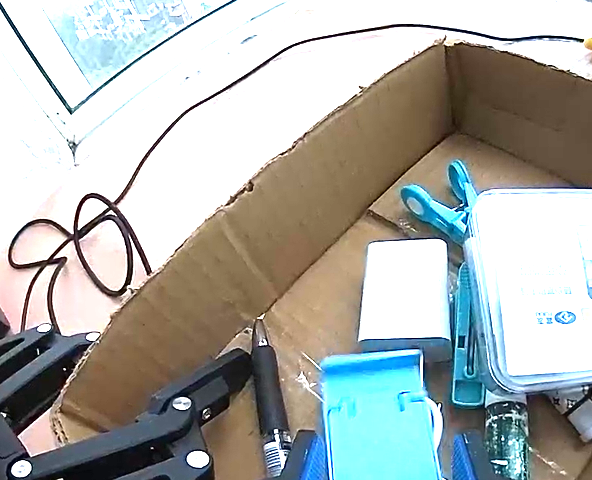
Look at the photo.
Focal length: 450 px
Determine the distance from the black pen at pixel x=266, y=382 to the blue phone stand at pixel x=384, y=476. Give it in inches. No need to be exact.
3 inches
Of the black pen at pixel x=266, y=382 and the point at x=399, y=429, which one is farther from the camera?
the black pen at pixel x=266, y=382
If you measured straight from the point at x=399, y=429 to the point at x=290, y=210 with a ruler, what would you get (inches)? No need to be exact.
4 inches
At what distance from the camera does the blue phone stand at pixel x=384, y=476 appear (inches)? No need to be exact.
5 inches
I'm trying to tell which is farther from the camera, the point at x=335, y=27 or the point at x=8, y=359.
the point at x=335, y=27
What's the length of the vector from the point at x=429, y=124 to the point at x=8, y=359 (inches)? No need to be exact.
9 inches
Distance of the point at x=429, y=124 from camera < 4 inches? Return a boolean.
false
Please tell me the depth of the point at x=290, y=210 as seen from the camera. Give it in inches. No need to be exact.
8 inches
